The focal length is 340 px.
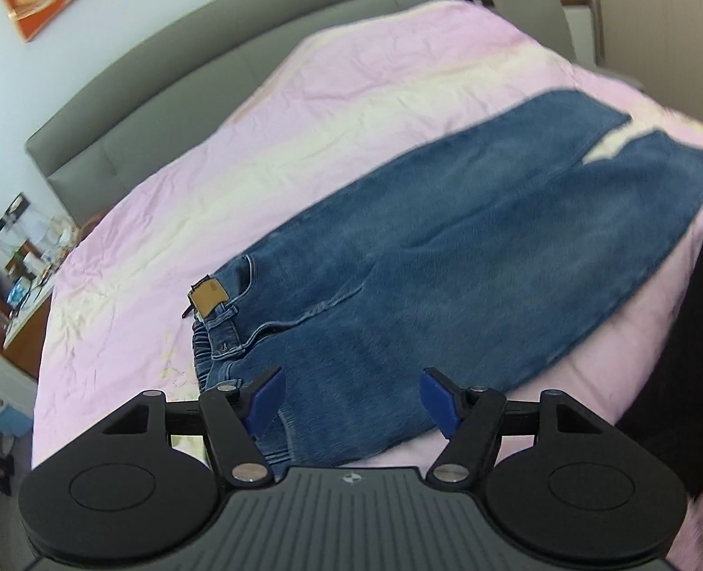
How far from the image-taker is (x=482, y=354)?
0.299 metres

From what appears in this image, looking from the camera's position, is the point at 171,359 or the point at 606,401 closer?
the point at 606,401

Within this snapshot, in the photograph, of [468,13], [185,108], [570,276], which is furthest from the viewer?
[185,108]

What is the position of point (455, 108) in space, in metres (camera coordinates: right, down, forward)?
(0.212, -0.361, 0.599)

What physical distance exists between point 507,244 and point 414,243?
0.379ft

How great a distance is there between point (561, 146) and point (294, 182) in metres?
0.474

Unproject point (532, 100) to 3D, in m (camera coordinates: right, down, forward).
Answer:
(0.361, -0.372, 0.532)

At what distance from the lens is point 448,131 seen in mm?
552

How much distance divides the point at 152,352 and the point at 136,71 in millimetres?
1075

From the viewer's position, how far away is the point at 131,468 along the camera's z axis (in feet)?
0.170

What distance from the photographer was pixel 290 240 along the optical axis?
46.1cm

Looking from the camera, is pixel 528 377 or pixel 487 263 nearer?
pixel 528 377

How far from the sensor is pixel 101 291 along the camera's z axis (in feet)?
2.036

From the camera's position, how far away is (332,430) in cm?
29.6

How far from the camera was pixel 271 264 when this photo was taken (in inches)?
16.17

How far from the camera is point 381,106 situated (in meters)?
0.687

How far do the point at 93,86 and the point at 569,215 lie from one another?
146.6 cm

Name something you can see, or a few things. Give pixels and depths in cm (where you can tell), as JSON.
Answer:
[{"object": "jeans", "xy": [465, 261], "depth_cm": 36.1}, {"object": "grey headboard", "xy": [135, 114], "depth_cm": 91.9}, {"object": "cluttered side table", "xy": [24, 279]}]
